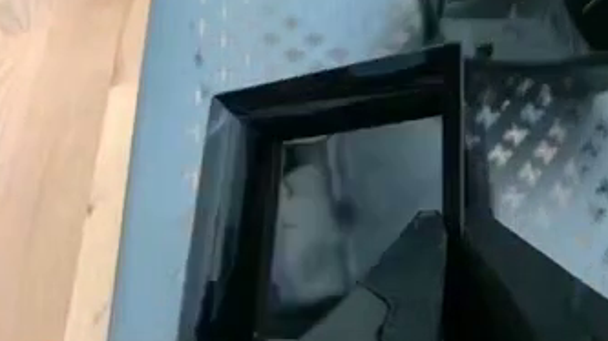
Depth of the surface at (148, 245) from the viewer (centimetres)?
17.0 centimetres

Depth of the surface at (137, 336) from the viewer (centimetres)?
15.7 centimetres

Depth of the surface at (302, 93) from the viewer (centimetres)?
12.6 centimetres

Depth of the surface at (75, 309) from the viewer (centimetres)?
32.2 centimetres

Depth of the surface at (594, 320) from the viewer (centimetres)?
6.2 centimetres

